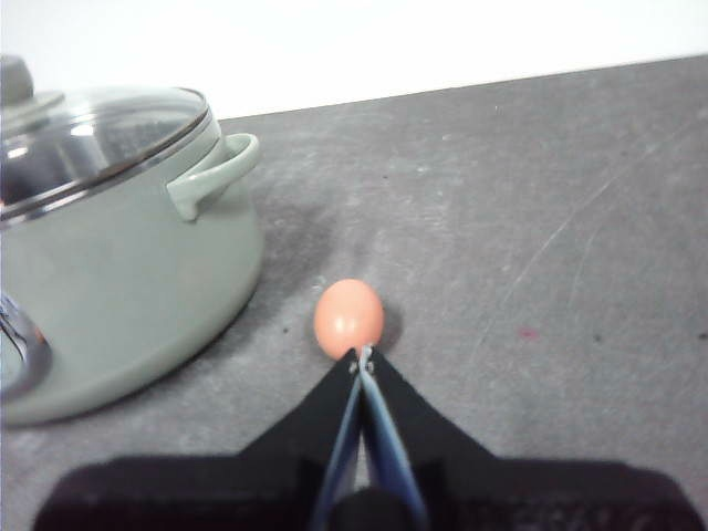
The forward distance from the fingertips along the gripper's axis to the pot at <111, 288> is 12.6 cm.
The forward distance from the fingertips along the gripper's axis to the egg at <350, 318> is 14.3 cm.
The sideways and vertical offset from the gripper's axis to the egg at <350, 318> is 0.7 cm to the left and 6.2 cm down.
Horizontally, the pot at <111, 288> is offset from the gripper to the left.
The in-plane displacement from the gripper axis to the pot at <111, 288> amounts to 13.2 cm to the left and 3.5 cm down.
